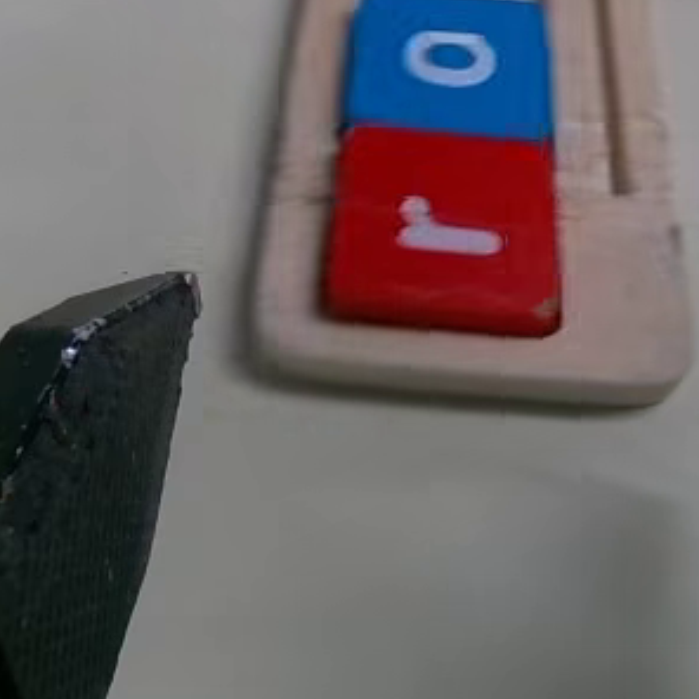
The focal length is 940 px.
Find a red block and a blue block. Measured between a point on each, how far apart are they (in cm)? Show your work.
Red block: at (442, 225), depth ≈ 13.6 cm
Blue block: at (459, 64), depth ≈ 15.8 cm
Gap in the image plane ≈ 2.8 cm
Depth gap = 15.8 − 13.6 = 2.2 cm
Straight-line distance = √(gap in the image plane² + depth gap²) = √(2.8² + 2.2²) = 3.6 cm
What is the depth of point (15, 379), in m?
0.07
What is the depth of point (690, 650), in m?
0.12
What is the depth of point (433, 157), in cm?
14.4
